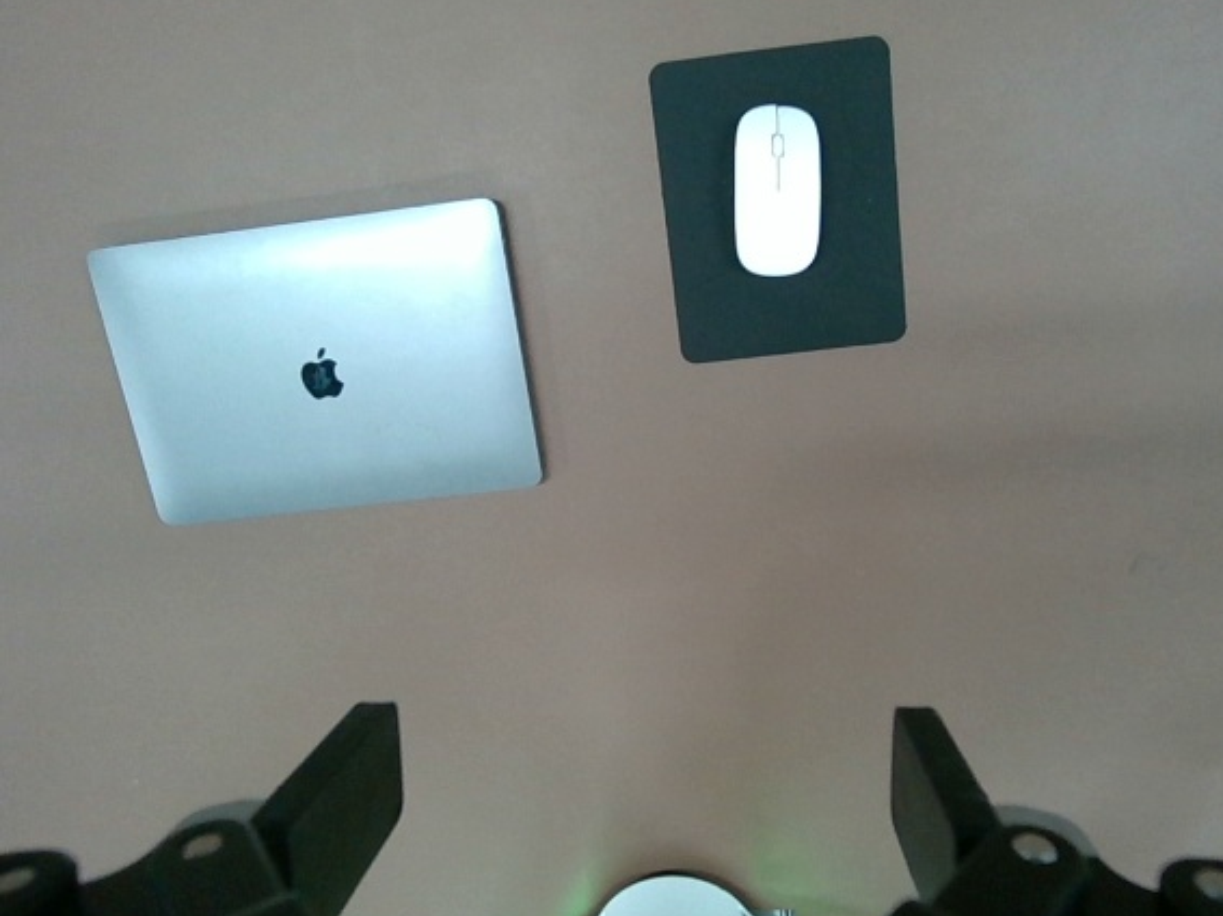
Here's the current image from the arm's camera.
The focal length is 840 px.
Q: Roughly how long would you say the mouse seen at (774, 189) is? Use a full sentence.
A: The estimated length of the mouse seen at (774, 189) is 11.1 centimeters.
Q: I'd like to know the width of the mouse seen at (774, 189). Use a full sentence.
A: The true width of the mouse seen at (774, 189) is 5.7 centimeters.
